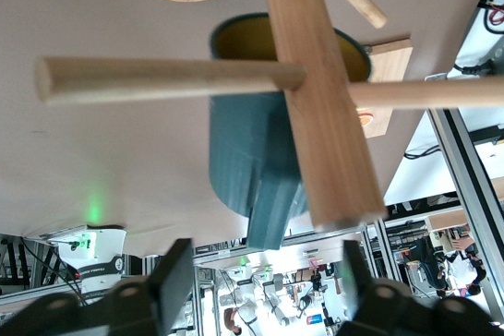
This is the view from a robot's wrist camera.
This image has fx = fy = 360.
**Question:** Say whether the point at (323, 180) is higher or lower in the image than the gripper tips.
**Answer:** The point at (323, 180) is higher in the image.

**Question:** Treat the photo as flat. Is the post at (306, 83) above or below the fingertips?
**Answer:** The post at (306, 83) appears above the fingertips in the photo.

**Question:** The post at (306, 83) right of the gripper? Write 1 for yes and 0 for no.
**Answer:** 1

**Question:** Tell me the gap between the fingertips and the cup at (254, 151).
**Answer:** 0.056 m from the fingertips.

